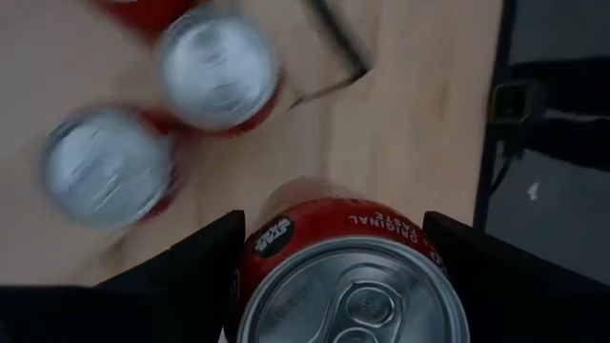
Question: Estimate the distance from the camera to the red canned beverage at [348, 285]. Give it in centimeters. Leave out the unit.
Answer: 7.2

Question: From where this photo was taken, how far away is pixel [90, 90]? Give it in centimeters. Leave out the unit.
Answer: 24.2

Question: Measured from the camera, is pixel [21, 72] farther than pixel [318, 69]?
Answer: no

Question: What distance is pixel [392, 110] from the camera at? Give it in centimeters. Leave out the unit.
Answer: 34.5

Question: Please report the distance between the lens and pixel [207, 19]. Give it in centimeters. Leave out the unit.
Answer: 14.1

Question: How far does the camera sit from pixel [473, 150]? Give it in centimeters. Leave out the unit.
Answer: 37.5

